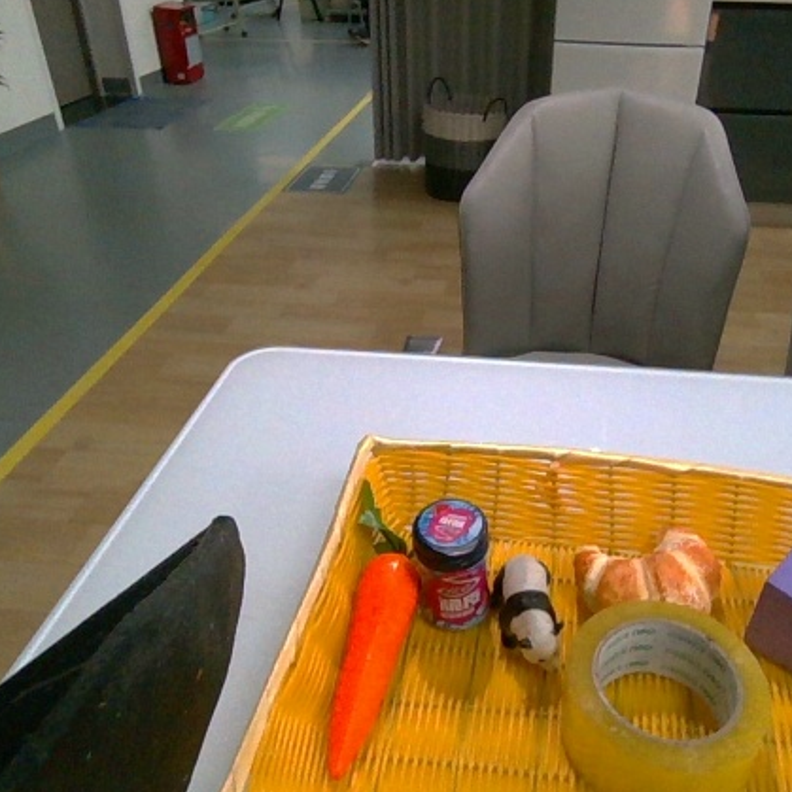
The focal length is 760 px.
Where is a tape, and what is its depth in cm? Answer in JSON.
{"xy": [653, 777], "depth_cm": 37.1}
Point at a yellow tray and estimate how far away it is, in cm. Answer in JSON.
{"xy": [464, 753], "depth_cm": 42.0}
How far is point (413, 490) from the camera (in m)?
0.558
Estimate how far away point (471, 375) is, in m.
0.793
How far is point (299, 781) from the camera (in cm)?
38.3
